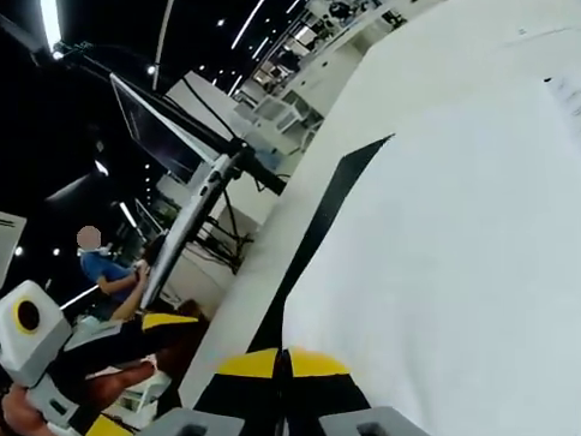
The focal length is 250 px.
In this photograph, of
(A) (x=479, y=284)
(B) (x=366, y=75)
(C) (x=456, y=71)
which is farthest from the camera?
(B) (x=366, y=75)

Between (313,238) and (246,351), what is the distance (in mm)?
149

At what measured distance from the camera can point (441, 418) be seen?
0.240 ft

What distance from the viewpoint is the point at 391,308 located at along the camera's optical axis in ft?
0.474

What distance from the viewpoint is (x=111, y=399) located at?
5.15 inches

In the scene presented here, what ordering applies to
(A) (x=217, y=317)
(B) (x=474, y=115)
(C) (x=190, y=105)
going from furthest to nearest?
1. (C) (x=190, y=105)
2. (A) (x=217, y=317)
3. (B) (x=474, y=115)

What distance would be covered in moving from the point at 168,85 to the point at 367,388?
5.235 m

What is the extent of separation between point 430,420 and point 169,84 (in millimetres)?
5288

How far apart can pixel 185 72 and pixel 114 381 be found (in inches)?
209.81

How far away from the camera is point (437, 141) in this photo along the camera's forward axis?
202mm

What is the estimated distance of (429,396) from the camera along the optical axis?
0.289 ft

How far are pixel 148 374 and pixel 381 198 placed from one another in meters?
0.263

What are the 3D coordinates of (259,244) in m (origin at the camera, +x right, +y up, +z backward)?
(-0.051, -0.044, -0.417)

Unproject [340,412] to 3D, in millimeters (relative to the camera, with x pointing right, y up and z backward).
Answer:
(16, -58, -59)

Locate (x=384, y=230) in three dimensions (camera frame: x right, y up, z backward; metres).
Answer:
(0.076, -0.009, -0.196)

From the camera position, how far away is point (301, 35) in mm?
4231

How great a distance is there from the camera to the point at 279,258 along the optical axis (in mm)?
326

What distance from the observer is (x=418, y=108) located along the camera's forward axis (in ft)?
0.876

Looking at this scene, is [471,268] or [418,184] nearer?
[471,268]

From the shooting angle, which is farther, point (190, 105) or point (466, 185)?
point (190, 105)

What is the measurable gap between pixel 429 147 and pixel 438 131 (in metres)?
0.023

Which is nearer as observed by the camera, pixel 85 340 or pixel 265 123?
pixel 85 340

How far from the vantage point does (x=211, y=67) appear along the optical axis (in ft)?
14.851
